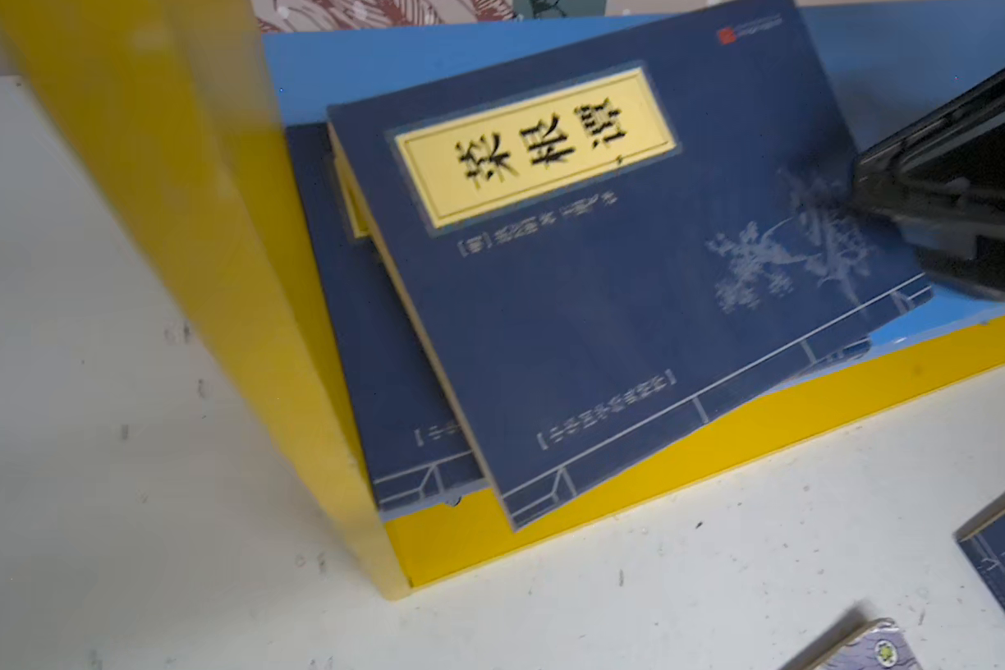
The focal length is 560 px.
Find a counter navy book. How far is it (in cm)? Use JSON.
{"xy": [635, 262], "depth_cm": 18.1}
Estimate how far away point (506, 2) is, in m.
0.462
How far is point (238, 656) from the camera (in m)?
0.261
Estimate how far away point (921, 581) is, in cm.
34.6
